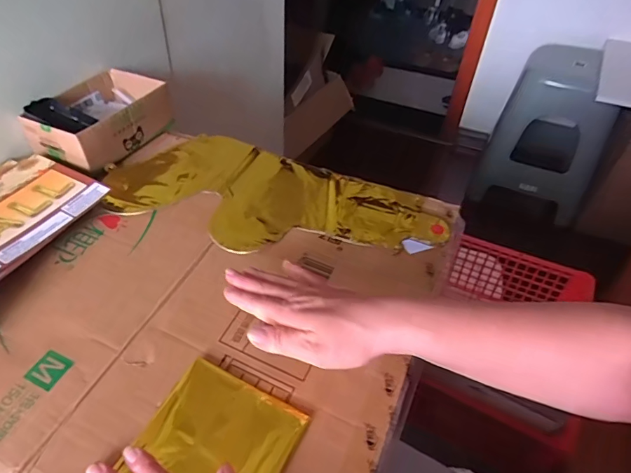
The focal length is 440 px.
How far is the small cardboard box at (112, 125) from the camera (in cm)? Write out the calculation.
Edges: (30, 146), (167, 84)
Physical size ≈ 22.7 cm
Size in the image = sqrt((167 - 30)^2 + (146 - 84)^2) = 150 px
Distance from the camera = focal length * physical size / size in the image = 440 * 22.7 / 150 = 66.6 cm
